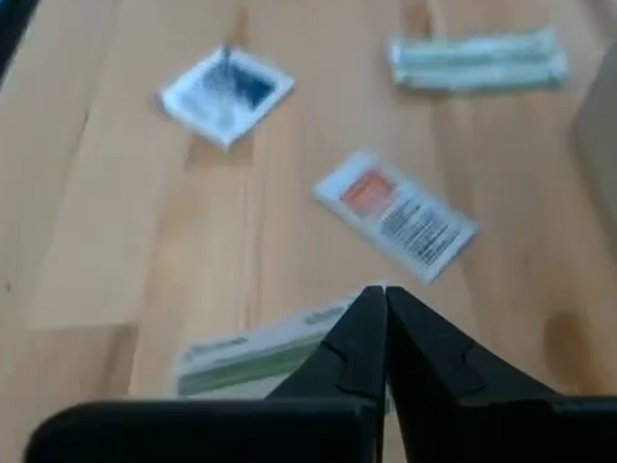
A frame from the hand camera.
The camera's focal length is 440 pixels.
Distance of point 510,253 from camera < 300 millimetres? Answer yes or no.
Yes
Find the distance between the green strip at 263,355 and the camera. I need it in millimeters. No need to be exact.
160
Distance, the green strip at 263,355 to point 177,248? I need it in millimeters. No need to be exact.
58
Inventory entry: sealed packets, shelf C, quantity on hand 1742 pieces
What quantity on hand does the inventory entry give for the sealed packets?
The entry gives a quantity on hand of 1742 pieces.
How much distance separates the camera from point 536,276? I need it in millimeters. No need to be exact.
163
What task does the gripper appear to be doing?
It seems to be reaching for or handling small packets on a wooden surface.
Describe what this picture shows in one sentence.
A black gripper is held over a wooden surface with several small, flat packets lying on it.
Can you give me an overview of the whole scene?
Several small packets are spread out on a light wooden surface, some white with printed markings and others pale green and white. A black gripper reaches in from the bottom of the view, partly covering one of the packets. The image is blurry, and part of a pale object shows at the right edge.
